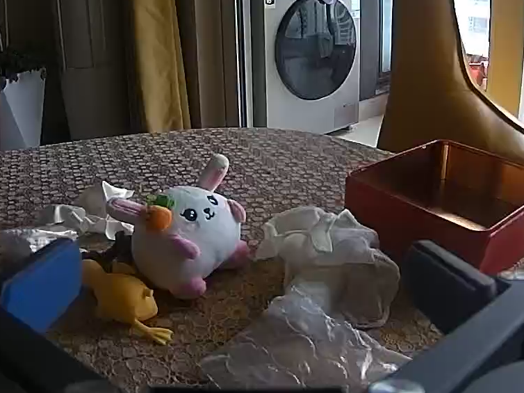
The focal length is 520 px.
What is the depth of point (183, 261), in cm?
41.1
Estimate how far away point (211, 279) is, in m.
0.458
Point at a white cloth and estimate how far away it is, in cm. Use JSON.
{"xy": [332, 259], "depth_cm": 42.1}
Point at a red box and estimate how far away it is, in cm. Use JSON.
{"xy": [483, 206], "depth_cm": 55.7}
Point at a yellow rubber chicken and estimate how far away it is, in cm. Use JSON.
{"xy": [124, 298], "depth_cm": 38.8}
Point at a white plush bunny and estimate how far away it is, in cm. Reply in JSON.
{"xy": [189, 228], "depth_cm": 42.0}
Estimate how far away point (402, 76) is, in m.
1.006
